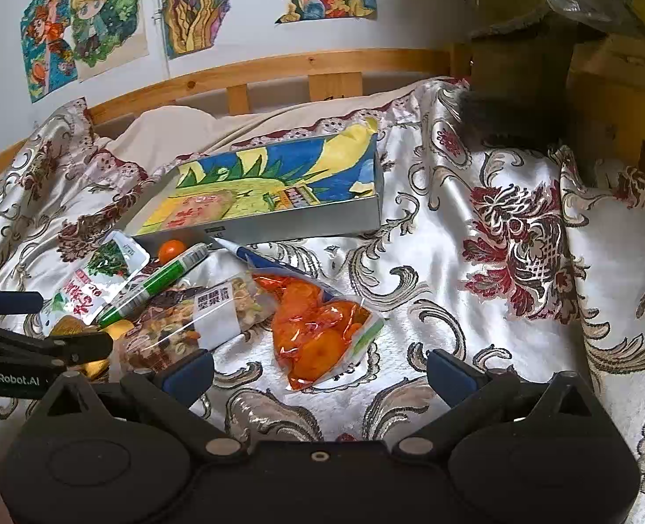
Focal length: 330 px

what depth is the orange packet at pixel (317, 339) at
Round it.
19 cm
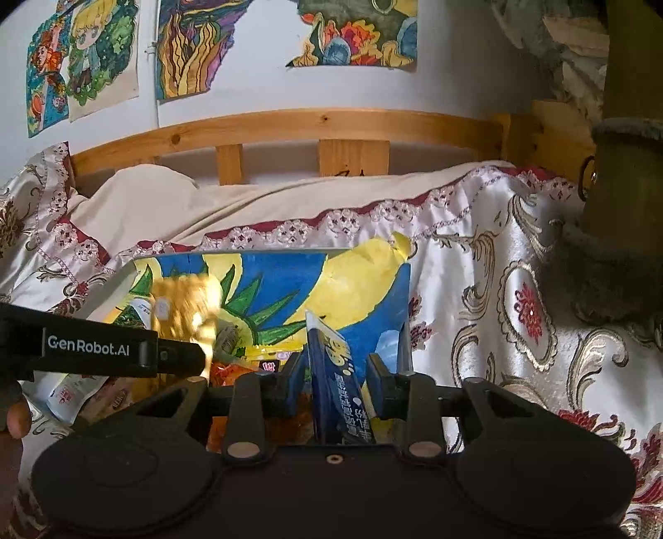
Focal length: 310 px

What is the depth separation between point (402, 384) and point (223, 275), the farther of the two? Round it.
24 cm
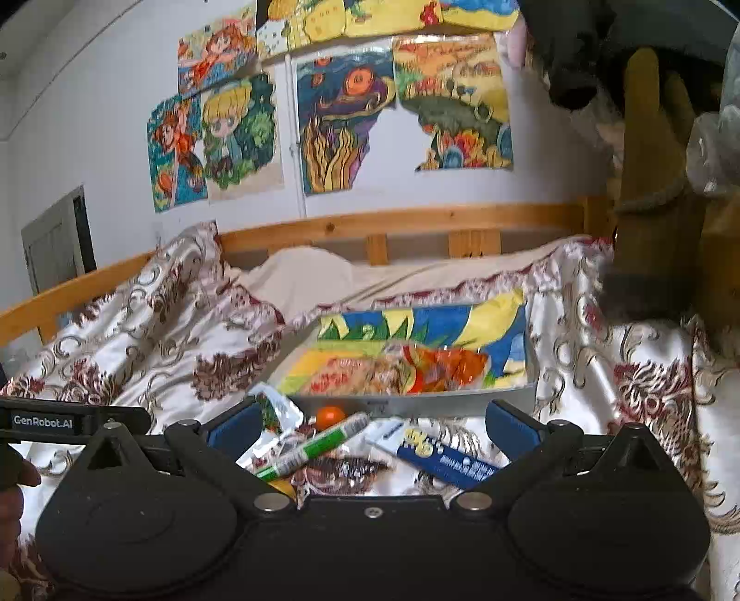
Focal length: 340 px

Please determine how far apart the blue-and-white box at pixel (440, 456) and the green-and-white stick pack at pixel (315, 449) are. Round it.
12 cm
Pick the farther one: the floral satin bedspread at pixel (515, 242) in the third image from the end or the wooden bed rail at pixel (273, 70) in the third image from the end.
the wooden bed rail
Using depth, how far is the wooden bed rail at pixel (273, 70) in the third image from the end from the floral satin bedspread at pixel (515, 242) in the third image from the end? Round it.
62 cm
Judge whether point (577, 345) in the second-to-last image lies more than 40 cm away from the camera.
no
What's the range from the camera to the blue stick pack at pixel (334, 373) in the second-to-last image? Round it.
14 cm
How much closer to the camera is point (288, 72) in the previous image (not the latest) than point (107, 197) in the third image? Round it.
50 cm
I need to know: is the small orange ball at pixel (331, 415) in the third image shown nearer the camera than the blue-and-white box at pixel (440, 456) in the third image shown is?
no
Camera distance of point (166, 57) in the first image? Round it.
65 cm
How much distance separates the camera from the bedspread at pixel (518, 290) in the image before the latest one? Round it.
20 cm
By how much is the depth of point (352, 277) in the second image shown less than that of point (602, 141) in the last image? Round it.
14 cm
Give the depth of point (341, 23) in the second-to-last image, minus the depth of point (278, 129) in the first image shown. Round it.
-18 cm
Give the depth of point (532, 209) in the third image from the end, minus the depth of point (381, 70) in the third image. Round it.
-42 cm
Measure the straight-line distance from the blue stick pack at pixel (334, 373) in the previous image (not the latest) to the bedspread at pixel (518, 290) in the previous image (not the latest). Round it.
15 cm
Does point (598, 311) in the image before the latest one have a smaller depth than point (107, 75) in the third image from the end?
yes
